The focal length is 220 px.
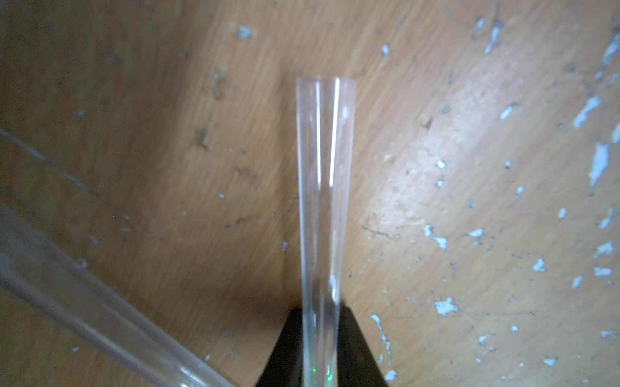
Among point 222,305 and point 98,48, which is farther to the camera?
point 222,305

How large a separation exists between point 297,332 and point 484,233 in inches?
3.11

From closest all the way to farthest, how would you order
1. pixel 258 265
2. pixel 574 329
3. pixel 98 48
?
1. pixel 98 48
2. pixel 258 265
3. pixel 574 329

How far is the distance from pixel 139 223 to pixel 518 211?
0.443ft

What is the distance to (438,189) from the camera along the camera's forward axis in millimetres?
75

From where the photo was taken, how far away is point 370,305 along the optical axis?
0.093m

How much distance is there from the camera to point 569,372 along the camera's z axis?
0.123 meters

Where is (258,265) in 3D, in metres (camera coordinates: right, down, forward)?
(-0.022, 0.024, 0.082)

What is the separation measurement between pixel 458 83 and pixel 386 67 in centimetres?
2.2

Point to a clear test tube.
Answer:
(323, 187)

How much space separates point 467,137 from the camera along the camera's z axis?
70mm

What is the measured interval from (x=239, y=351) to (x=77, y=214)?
0.079 metres

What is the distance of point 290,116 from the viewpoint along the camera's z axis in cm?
6.3

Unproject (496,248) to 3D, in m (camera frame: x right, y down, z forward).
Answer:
(0.071, 0.019, 0.087)

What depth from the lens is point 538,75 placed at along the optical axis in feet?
0.210

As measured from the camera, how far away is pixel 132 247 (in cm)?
7.6

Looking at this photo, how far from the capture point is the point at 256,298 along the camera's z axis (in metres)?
0.088

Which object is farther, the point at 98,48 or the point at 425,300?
the point at 425,300
